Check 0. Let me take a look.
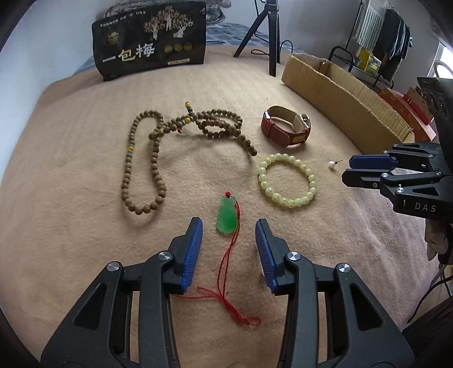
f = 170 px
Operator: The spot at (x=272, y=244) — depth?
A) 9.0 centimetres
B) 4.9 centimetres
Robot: A
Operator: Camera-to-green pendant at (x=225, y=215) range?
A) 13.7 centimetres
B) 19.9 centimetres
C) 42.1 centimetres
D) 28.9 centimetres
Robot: A
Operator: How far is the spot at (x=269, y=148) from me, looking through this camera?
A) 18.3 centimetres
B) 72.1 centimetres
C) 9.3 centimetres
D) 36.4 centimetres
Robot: A
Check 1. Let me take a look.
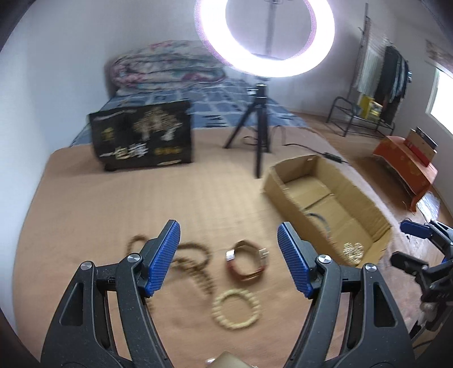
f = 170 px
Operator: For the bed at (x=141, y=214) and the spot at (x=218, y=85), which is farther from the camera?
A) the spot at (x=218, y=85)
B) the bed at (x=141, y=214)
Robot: A
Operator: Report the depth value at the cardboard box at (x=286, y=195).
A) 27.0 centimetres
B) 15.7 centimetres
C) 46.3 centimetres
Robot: A
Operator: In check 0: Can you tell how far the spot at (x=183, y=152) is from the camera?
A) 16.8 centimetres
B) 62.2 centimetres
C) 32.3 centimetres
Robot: A
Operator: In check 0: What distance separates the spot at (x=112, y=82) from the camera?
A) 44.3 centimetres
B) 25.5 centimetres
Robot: B
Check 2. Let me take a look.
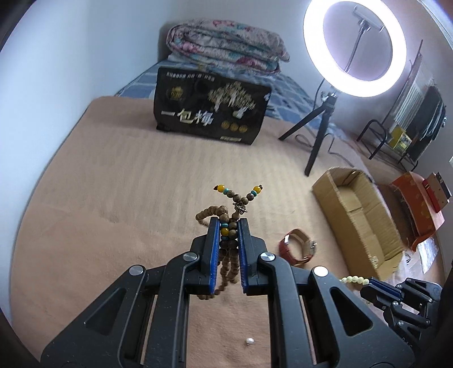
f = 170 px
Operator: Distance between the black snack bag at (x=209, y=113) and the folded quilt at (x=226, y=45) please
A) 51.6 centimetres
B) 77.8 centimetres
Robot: B
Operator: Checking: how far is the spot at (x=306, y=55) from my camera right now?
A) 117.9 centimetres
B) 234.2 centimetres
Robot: A
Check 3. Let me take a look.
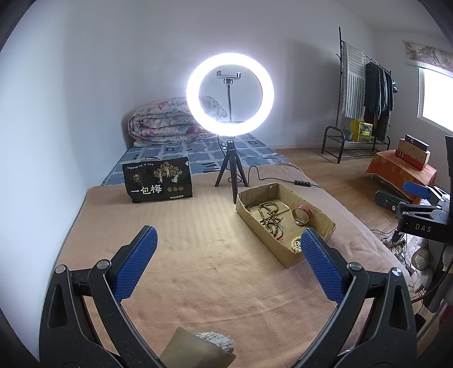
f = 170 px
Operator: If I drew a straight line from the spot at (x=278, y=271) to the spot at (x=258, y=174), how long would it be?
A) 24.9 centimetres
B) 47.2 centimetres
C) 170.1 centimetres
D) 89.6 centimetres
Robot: B
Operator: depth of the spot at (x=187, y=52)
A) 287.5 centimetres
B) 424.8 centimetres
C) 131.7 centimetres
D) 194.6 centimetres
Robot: C
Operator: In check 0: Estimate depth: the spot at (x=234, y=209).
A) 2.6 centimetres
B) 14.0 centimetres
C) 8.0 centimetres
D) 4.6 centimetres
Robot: B
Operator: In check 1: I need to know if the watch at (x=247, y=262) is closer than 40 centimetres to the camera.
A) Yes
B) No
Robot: A
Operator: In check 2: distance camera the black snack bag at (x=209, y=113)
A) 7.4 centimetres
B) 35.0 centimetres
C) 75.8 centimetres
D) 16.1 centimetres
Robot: B
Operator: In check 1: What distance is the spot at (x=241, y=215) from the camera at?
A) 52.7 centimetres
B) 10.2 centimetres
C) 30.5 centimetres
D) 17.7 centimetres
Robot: C
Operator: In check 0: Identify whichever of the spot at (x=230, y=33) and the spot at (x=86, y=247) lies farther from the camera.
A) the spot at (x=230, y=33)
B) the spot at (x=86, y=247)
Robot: A
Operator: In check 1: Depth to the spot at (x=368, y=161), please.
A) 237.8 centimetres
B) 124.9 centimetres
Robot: B
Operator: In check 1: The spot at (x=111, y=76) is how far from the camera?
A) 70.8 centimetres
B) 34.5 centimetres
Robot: A
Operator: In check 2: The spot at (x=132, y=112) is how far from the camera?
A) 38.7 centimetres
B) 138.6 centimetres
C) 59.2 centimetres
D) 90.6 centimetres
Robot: A
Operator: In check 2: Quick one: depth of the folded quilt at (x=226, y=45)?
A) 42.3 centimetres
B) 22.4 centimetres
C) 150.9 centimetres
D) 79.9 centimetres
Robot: D
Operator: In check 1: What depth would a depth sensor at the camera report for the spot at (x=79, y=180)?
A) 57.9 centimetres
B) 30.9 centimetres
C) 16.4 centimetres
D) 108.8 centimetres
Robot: B
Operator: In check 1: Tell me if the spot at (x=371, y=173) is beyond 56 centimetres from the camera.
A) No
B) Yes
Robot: B
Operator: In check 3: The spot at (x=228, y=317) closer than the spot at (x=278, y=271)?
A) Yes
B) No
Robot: A
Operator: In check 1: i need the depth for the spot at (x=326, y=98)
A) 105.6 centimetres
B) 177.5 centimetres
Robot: B
